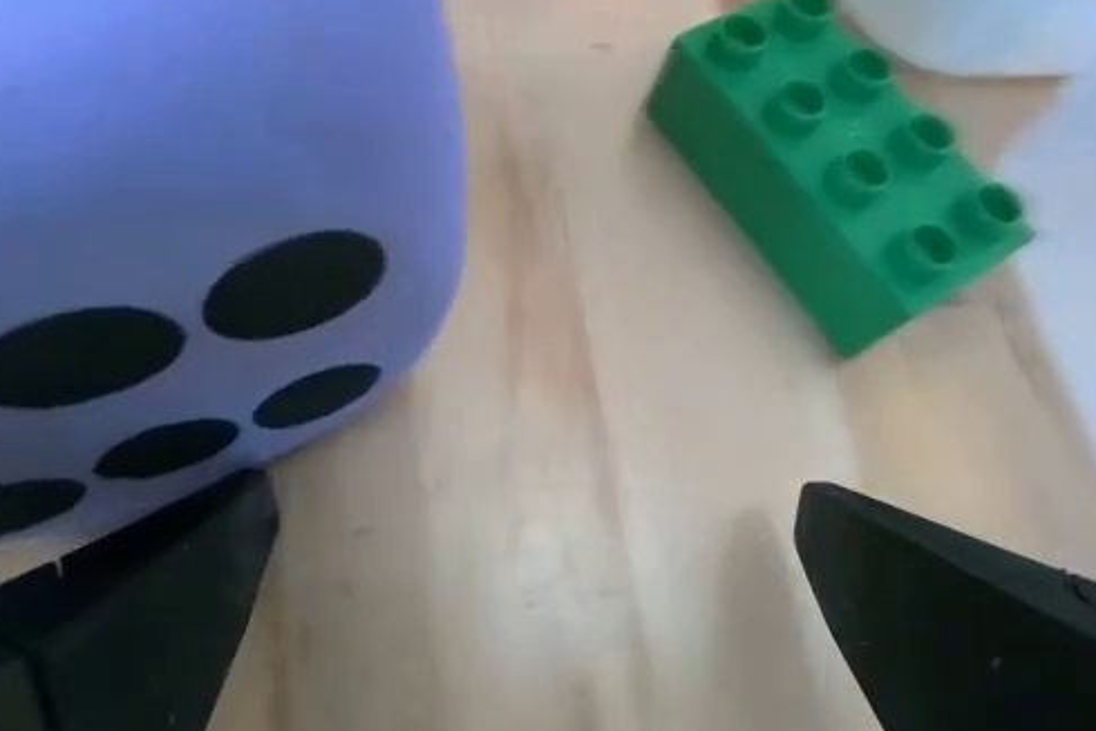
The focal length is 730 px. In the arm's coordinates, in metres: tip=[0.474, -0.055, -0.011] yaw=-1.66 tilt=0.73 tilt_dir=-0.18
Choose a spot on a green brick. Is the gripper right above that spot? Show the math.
Green brick: pixel (851, 159)
Going straight down, the gripper lands at: (539, 506)
Offset right in the picture ≈ 0.047 m
Offset up in the picture ≈ 0.050 m
Picture right, in the arm's axes = (cos(yaw), sin(yaw)) = (cos(-1.66), sin(-1.66)) = (-0.089, -0.996)
Picture up, in the arm's axes = (-sin(yaw), cos(yaw)) = (0.996, -0.089)
Move = offset right · picture right + offset up · picture up = 0.047 · (-0.089, -0.996) + 0.050 · (0.996, -0.089) = (0.046, -0.051) m
Goal = tip + move = (0.474, -0.055) + (0.046, -0.051) = (0.520, -0.106) m
Length of the move = √(0.046² + (-0.051)²) = 0.069 m
Lined up (within 0.02 m)? 0.069 ≥ 0.02, so no
